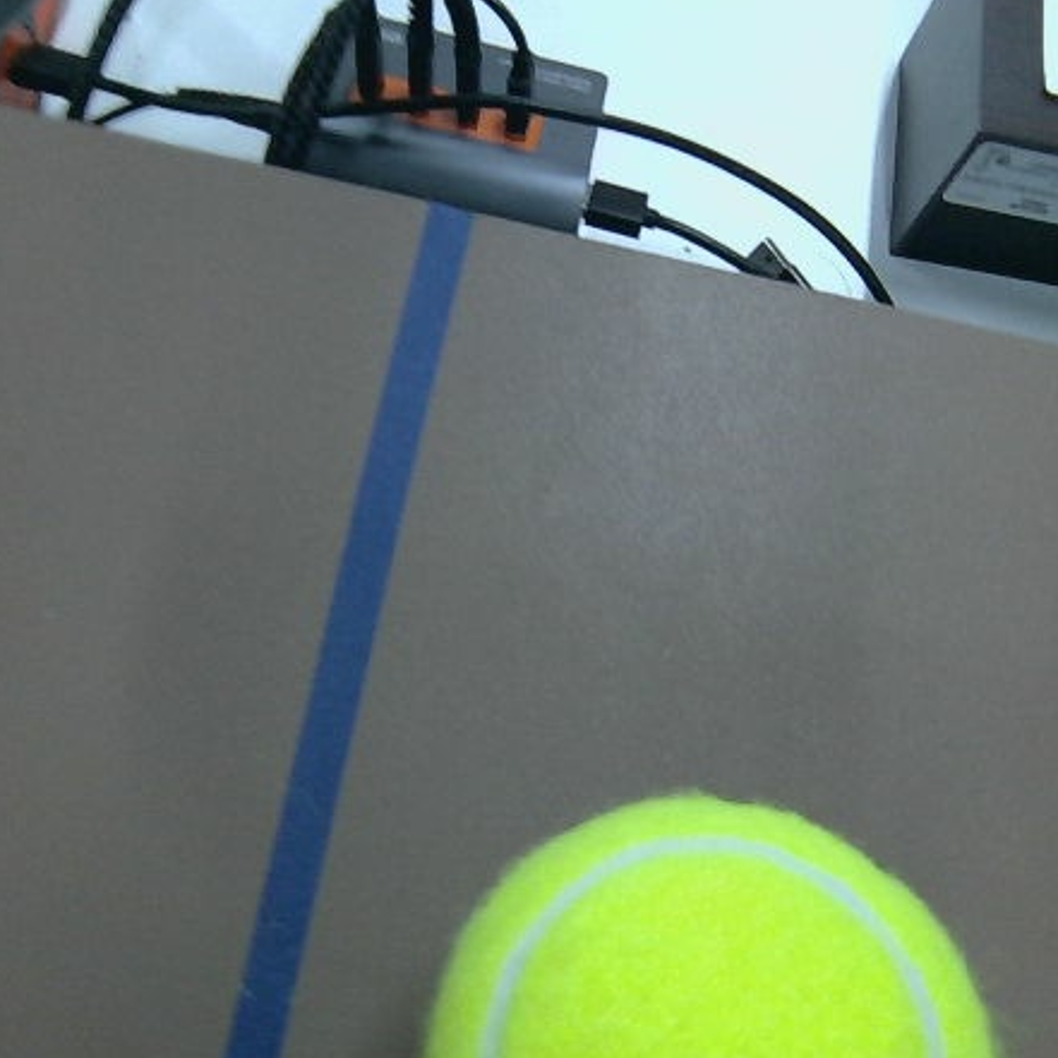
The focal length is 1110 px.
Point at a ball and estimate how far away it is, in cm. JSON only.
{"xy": [646, 920], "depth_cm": 14.5}
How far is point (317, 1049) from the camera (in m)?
0.21
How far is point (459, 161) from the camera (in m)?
0.32
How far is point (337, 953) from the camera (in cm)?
21.1
